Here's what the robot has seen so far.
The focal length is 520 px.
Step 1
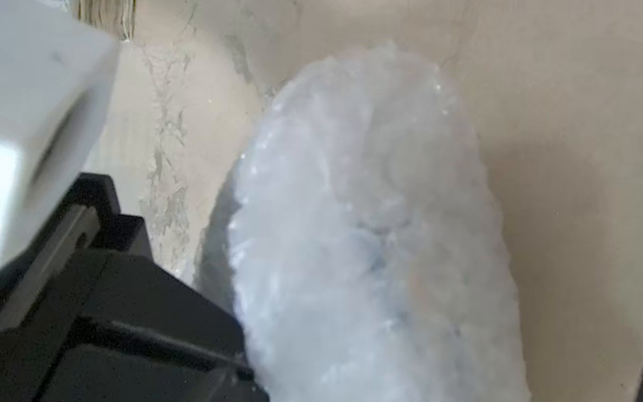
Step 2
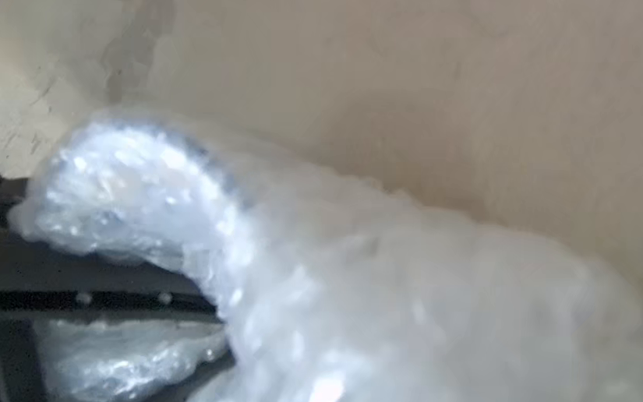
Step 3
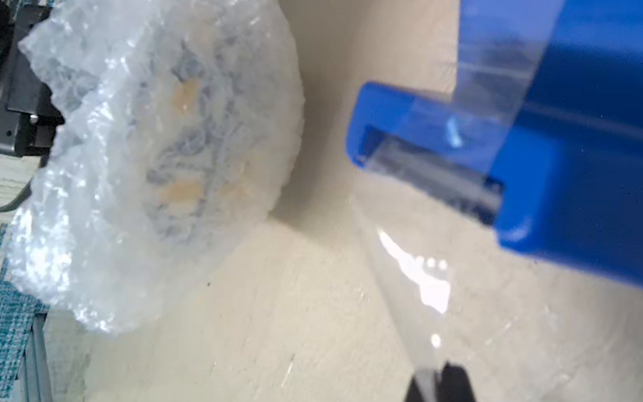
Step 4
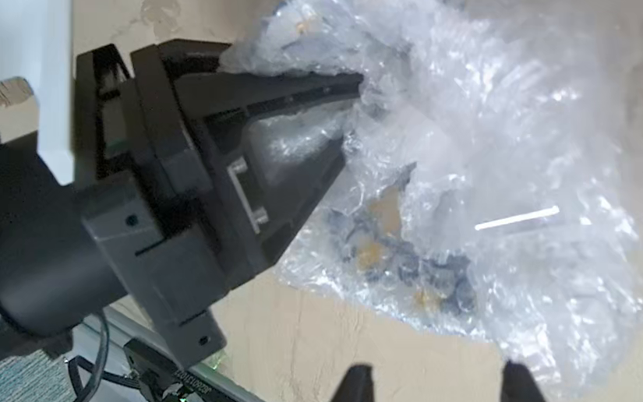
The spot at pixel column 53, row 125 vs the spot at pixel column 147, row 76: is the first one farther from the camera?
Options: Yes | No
No

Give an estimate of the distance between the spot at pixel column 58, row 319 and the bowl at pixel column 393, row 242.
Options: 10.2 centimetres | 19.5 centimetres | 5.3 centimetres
10.2 centimetres

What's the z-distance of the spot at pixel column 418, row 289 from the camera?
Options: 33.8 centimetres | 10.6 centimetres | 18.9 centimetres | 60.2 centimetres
18.9 centimetres

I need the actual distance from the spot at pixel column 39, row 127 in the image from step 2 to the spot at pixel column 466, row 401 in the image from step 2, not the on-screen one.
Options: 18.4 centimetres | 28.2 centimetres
28.2 centimetres

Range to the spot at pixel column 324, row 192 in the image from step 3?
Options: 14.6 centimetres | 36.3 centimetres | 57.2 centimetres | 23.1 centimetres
23.1 centimetres

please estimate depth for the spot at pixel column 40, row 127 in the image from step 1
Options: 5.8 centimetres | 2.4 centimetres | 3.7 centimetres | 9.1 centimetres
9.1 centimetres

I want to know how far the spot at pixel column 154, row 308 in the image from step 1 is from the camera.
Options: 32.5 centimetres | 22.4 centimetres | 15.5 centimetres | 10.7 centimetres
15.5 centimetres

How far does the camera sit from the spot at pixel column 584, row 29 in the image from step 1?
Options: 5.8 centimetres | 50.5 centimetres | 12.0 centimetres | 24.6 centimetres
12.0 centimetres

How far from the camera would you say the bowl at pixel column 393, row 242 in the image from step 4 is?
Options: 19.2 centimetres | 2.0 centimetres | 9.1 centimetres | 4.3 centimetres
19.2 centimetres

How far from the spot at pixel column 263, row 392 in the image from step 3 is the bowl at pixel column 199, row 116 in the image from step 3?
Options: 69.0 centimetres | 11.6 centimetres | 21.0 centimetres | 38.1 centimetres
11.6 centimetres

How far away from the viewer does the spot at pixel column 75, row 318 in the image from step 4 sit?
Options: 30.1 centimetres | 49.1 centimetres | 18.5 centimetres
18.5 centimetres

